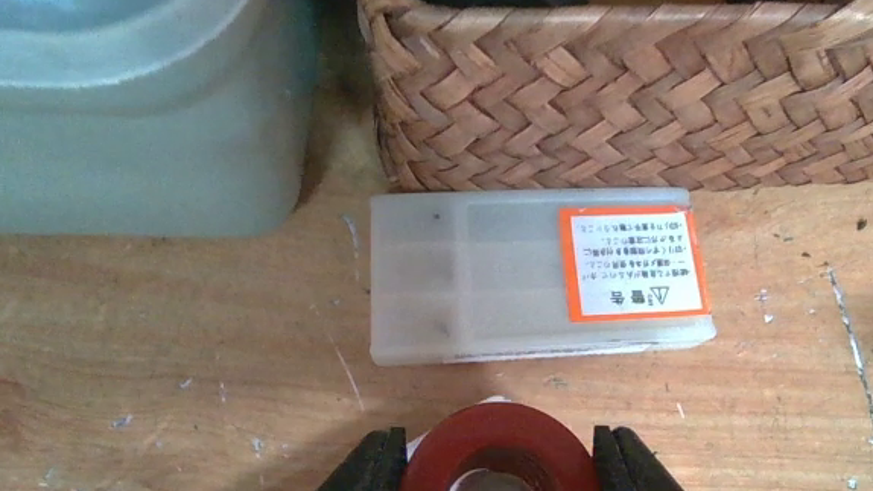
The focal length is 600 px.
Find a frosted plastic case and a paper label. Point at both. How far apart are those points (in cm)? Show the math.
Frosted plastic case: pixel (457, 281), depth: about 16.6 cm
Paper label: pixel (621, 266), depth: about 17.2 cm
Gap in the image plane: about 4.7 cm
Depth gap = 17.2 - 16.6 = 0.6 cm
Straight-line distance = sqrt(gap in the image plane^2 + depth gap^2) = sqrt(4.7^2 + 0.6^2) = 4.7 cm
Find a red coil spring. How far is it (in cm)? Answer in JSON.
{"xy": [501, 443], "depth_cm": 8.9}
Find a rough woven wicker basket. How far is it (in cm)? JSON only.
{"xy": [639, 90], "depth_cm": 13.7}
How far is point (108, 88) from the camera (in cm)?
7.8
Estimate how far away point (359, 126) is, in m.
0.20
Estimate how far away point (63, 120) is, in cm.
9.5
